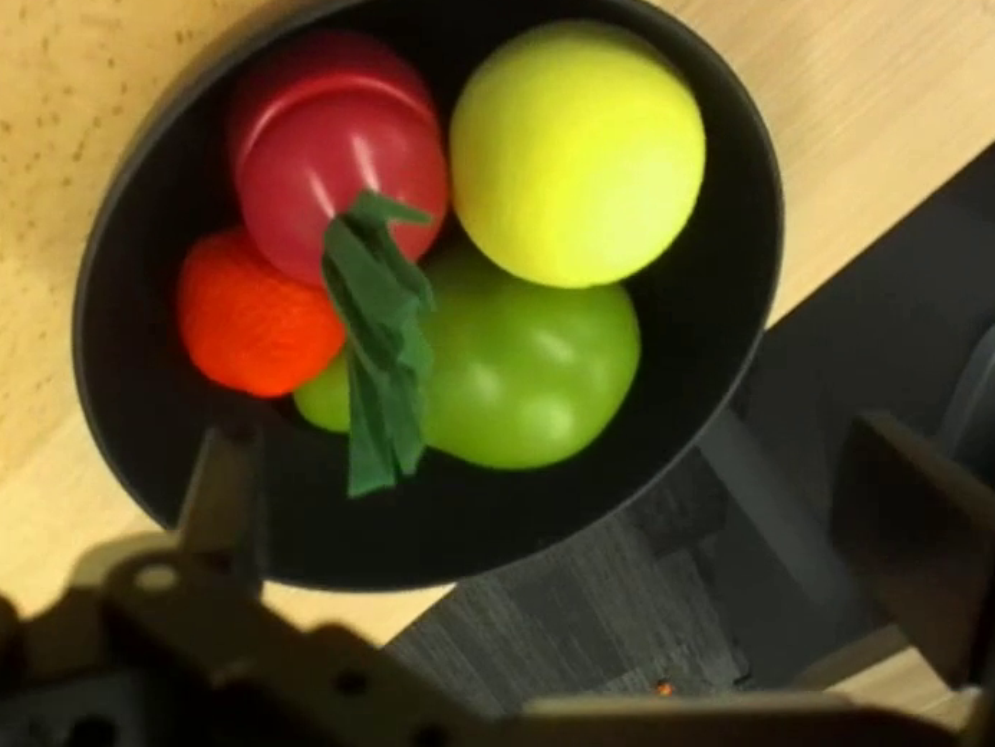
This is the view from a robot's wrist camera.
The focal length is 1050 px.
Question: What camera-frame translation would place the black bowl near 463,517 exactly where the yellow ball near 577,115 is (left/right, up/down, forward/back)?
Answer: right by 0.7 inches, up by 3.6 inches, back by 4.2 inches

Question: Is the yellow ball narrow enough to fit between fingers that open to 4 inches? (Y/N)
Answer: Y

